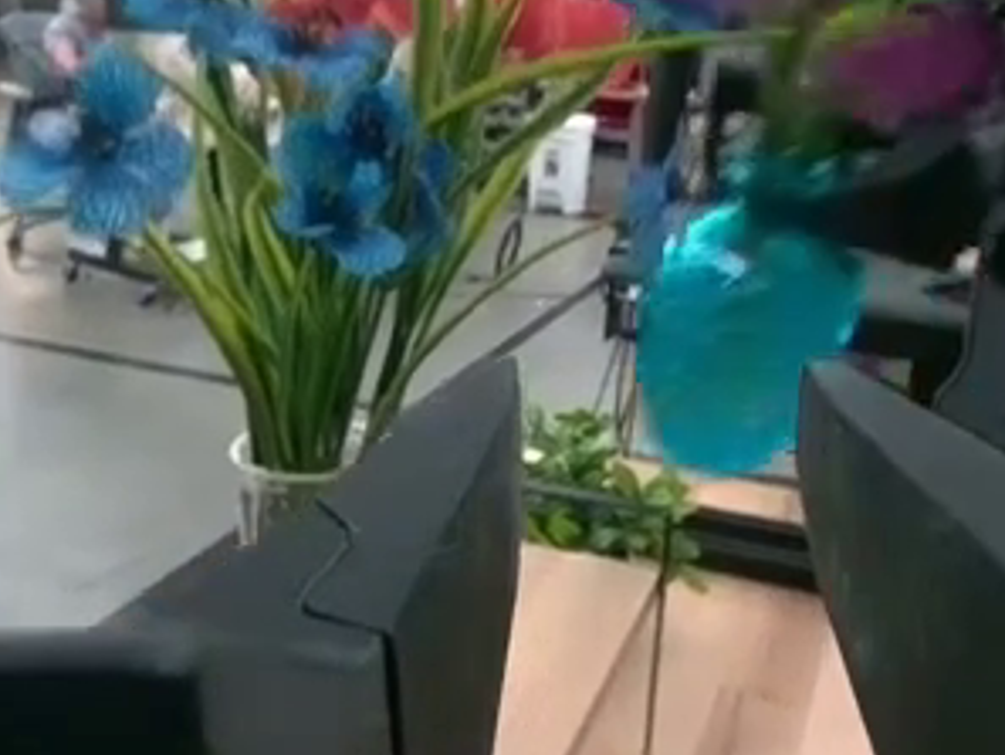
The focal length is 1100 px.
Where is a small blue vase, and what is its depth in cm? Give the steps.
Position in the image: (752, 303)
Opposite edges: (674, 461), (789, 231)
Apparent span = √((789 − 674)² + (461 − 231)²) = 257 px
True span ≈ 10.3 cm
Distance from the camera = focal length × true span / apparent span = 1100 × 10.3 / 257 = 44.1 cm
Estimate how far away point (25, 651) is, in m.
0.035
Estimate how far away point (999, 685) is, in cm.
6.7
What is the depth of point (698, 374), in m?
0.427
